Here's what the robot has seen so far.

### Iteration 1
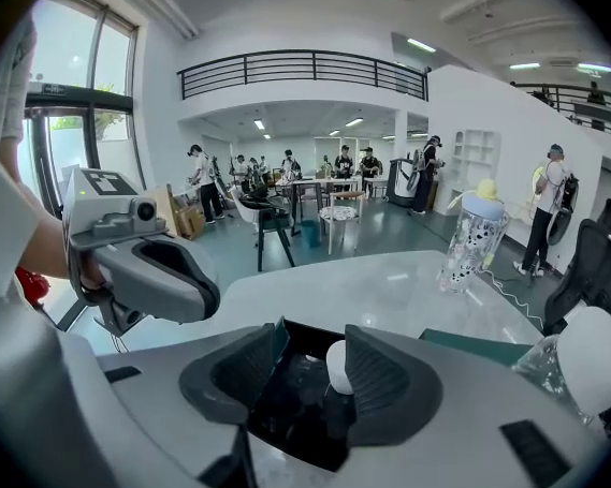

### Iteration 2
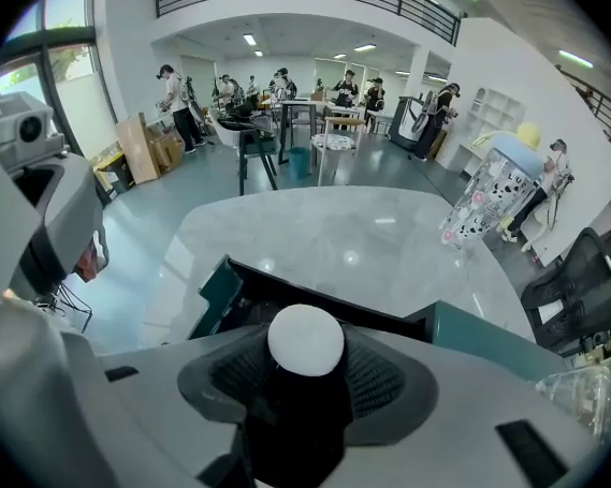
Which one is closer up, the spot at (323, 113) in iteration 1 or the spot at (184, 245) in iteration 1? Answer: the spot at (184, 245) in iteration 1
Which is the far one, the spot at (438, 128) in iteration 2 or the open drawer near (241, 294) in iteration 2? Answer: the spot at (438, 128) in iteration 2
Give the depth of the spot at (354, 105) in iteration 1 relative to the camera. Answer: 9.6 feet
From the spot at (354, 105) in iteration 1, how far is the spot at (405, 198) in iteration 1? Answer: 7.8 feet
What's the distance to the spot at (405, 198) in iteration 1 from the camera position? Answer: 10.1 feet
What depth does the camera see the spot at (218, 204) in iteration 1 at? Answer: 9.7 feet
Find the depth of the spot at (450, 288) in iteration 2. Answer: 0.6 feet
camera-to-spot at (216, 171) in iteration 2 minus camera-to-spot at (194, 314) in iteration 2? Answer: 5.2 feet
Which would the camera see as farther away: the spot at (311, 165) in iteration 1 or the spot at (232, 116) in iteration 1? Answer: the spot at (311, 165) in iteration 1
